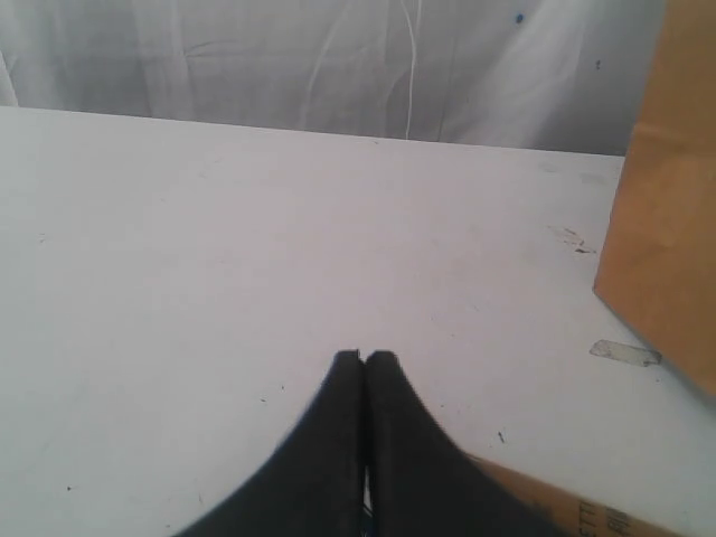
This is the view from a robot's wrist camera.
Q1. Depth reading at the spaghetti pack located at [559, 508]? Round it.
A1. 26 centimetres.

Q2. is point [196, 94] more distant from the lens than point [321, 331]
Return a boolean.
A2. True

Q3. what is distance of point [493, 444] to the camera
Round it.
A3. 32 centimetres.

Q4. What depth does the camera see point [618, 394] at? Round it.
A4. 36 centimetres.

Q5. Depth check: is point [20, 498] in front of point [307, 516] from the camera's point of view? Return a boolean.
A5. False

Q6. Camera distance of point [642, 228]? Round it.
A6. 41 centimetres.

Q7. If you measured straight from point [618, 394] to point [321, 331] with a ruler, what would you get? Round it.
A7. 20 centimetres.

